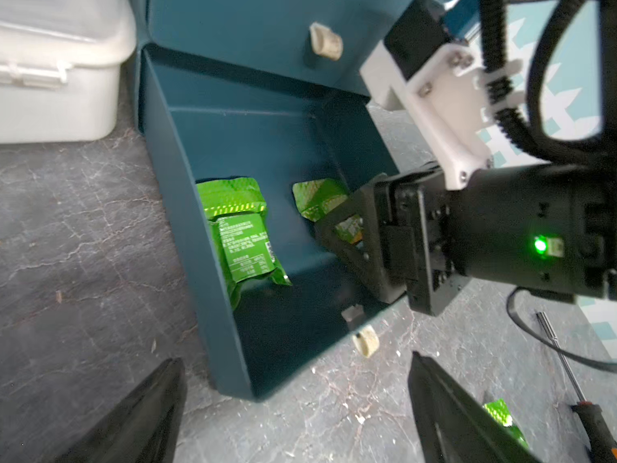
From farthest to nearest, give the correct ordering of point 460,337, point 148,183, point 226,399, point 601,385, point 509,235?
point 601,385, point 460,337, point 148,183, point 226,399, point 509,235

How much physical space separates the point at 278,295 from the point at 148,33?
16.6 centimetres

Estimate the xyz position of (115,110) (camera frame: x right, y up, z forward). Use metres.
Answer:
(-0.125, 0.073, 0.166)

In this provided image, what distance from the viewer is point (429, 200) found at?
5.34 inches

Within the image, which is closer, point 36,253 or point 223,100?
point 36,253

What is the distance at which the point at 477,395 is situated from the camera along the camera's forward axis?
0.908 ft

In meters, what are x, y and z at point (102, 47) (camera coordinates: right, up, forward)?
(-0.099, 0.083, 0.123)

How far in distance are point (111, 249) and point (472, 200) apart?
0.667ft

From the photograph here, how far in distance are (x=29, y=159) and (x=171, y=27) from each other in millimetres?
114

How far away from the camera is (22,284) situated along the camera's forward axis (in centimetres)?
13.0

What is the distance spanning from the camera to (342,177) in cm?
29.1

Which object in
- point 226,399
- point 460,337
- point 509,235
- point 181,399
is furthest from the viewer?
point 460,337

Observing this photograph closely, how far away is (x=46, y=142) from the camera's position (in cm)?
15.9

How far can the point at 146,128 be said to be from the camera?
7.10 inches

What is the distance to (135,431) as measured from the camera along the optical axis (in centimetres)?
6.8

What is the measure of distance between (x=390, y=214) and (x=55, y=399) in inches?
7.21

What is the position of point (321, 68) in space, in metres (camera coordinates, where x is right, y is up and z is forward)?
(0.009, 0.107, 0.189)

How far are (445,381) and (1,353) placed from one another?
7.24 inches

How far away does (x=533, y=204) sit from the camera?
12.6 centimetres

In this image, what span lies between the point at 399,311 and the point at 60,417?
0.812 feet

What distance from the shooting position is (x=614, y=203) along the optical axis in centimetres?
10.9

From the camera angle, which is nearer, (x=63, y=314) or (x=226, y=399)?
(x=63, y=314)

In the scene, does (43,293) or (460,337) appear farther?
(460,337)
